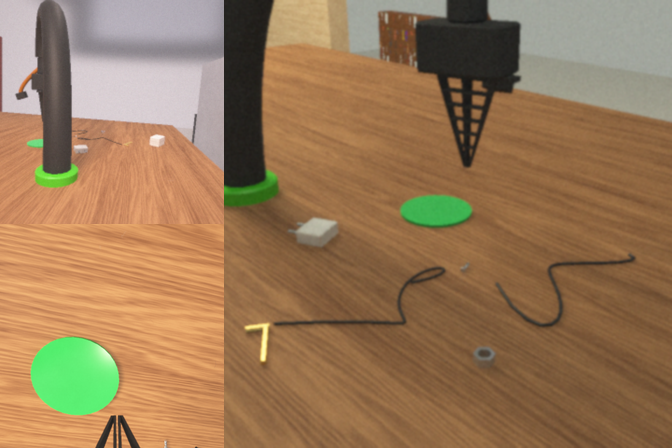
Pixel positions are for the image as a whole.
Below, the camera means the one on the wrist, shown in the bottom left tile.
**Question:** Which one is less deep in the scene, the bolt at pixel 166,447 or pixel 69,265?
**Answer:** pixel 69,265

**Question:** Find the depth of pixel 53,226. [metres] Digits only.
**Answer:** 0.130

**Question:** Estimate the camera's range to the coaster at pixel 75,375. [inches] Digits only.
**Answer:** 5.9

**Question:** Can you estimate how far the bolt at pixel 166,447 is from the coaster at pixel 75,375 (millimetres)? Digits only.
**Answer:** 150

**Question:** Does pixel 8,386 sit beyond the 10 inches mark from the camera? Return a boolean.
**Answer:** False

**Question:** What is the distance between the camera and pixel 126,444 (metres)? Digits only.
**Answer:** 0.174

